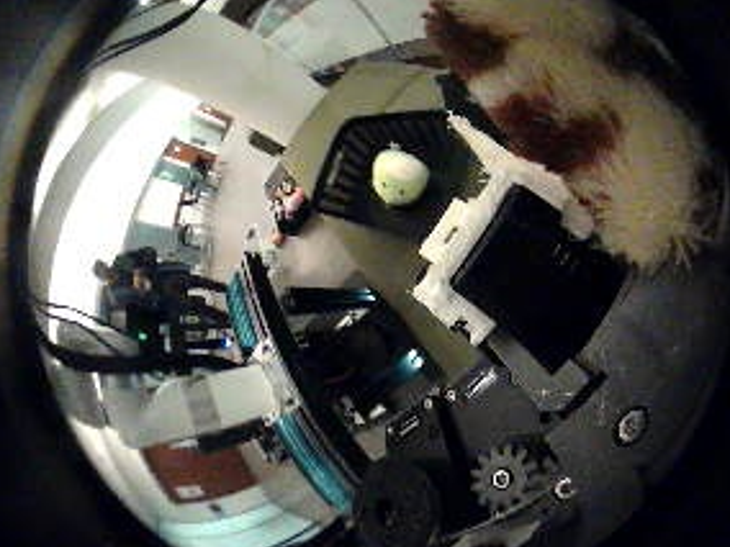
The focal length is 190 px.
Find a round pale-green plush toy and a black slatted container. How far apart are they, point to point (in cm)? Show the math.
Round pale-green plush toy: pixel (402, 175), depth: about 41.3 cm
Black slatted container: pixel (335, 199), depth: about 57.8 cm
Difference in the image plane: about 19.3 cm
Depth difference = 57.8 - 41.3 = 16.5 cm
Straight-line distance = sqrt(difference in the image plane^2 + depth difference^2) = sqrt(19.3^2 + 16.5^2) = 25.4 cm
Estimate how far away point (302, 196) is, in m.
1.319
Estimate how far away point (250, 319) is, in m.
0.370
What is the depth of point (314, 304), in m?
0.427
